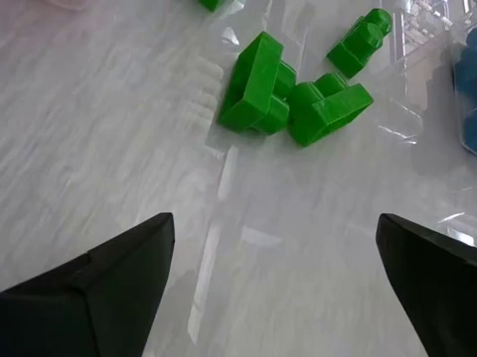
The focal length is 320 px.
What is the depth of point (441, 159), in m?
0.32
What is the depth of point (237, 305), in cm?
17.8
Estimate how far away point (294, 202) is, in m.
0.22
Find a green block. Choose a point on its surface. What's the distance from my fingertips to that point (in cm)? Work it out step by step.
Where the fingertips would meet: pixel (274, 234), depth ≈ 10.9 cm
Green block: pixel (253, 109), depth ≈ 19.3 cm
Ahead = object depth - fingertip depth = 19.3 - 10.9 = 8.4 cm
Right of the fingertips ≈ -0.4 cm
Down from the fingertips ≈ -6.1 cm
Straight-line distance = √(ahead² + right² + down²) = √(8.4² + (-0.4)² + (-6.1)²) = 10.4 cm
